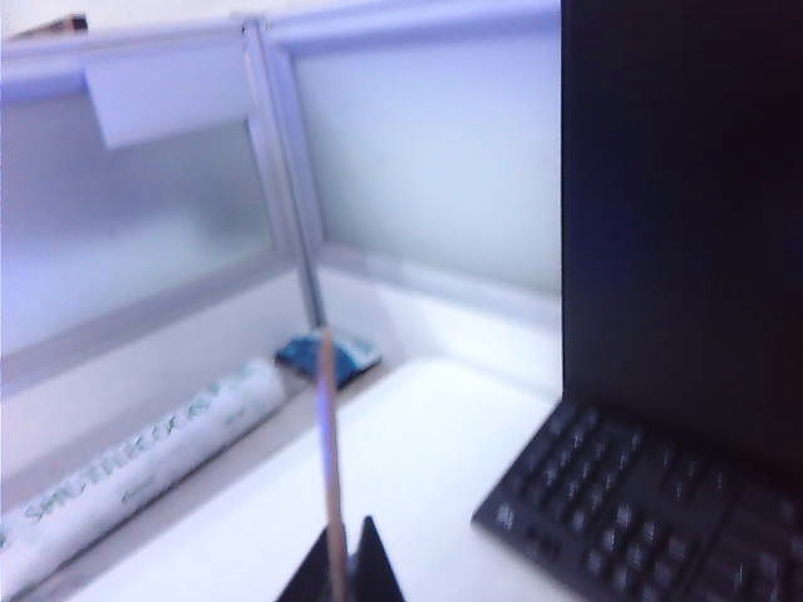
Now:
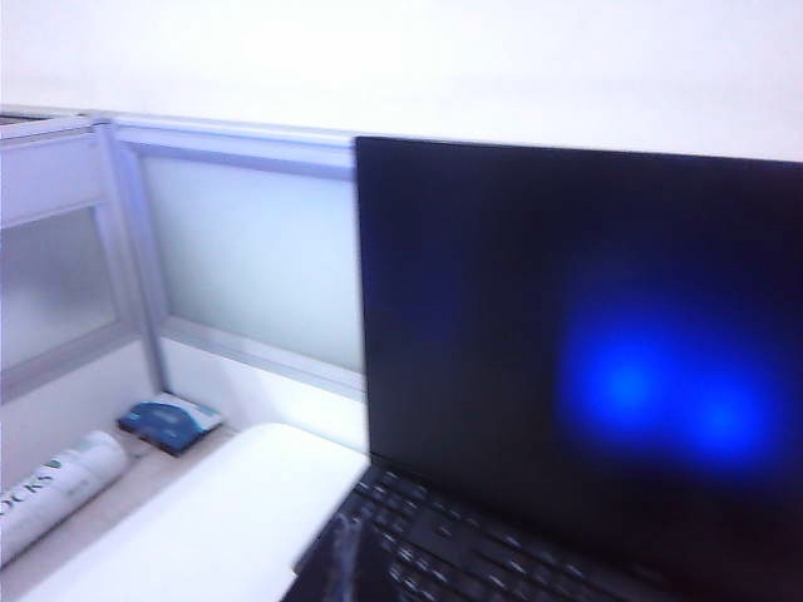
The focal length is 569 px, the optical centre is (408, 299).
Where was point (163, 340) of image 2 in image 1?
[319, 270]
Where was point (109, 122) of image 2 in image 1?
[260, 22]
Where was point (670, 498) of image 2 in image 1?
out of view
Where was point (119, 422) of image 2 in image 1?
[276, 355]
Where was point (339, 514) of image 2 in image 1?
[525, 458]
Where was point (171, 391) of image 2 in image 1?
[327, 325]
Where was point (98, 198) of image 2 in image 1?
[252, 110]
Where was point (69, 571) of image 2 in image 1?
[225, 500]
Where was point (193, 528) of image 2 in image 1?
[355, 464]
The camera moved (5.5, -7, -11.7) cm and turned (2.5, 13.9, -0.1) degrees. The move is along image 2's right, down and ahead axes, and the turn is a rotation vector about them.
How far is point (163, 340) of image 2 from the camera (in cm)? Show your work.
In image 1: (319, 270)
Lens distortion: small
Corrected for the turn = (319, 270) rotated by (-2.5, -13.9, 0.1) degrees = (169, 294)
Shift in y = 294 - 340 = -46 px
Pixels from centre = 294 - 299 = -5 px
Depth = (focal length * move down - pixels from centre * move ahead) / shift = (569 * (-7) - (-5) * (-11.7)) / (-46) = (-3983 - 58.5) / (-46) = -4041.5 / (-46) = 87.9 cm
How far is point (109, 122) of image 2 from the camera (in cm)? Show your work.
In image 1: (260, 22)
Lens distortion: small
Corrected for the turn = (260, 22) rotated by (-2.5, -13.9, 0.1) degrees = (105, 26)
Shift in y = 26 - 122 = -96 px
Pixels from centre = 26 - 299 = -273 px
Depth = (focal length * move down - pixels from centre * move ahead) / shift = (569 * (-7) - (-273) * (-11.7)) / (-96) = (-3983 - 3194.1) / (-96) = -7177.1 / (-96) = 74.8 cm
